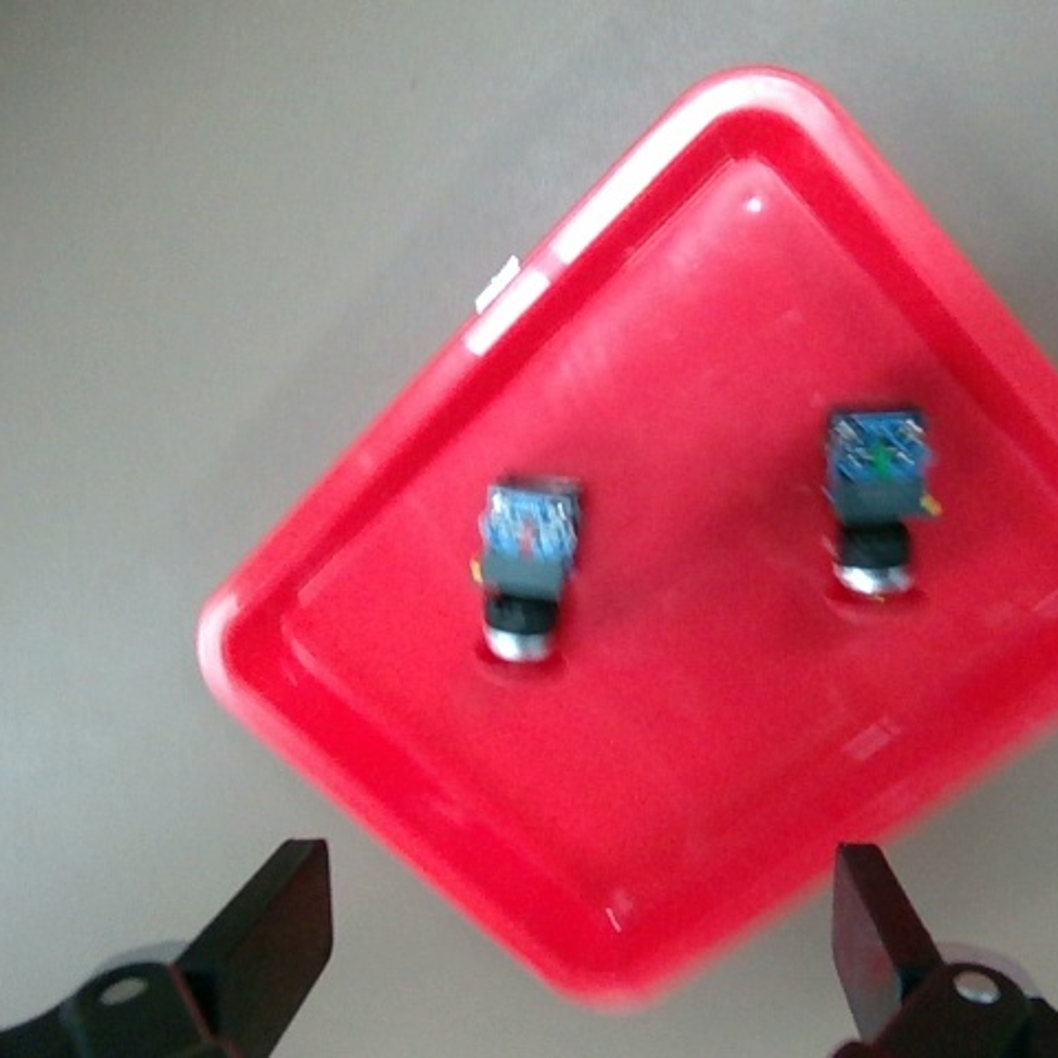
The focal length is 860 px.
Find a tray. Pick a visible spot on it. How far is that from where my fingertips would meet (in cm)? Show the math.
Where the fingertips would meet: pixel (585, 861), depth ≈ 16.4 cm
Tray: pixel (697, 794), depth ≈ 38.6 cm
Forward = object depth - fingertip depth = 38.6 - 16.4 = 22.2 cm
Right of the fingertips ≈ 3.7 cm
Down from the fingertips ≈ 5.3 cm
Total distance = sqrt(forward^2 + right^2 + down^2) = sqrt(22.2^2 + 3.7^2 + 5.3^2) = 23.1 cm
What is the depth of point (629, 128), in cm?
30.6
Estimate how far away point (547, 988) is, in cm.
42.9
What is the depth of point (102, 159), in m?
0.323
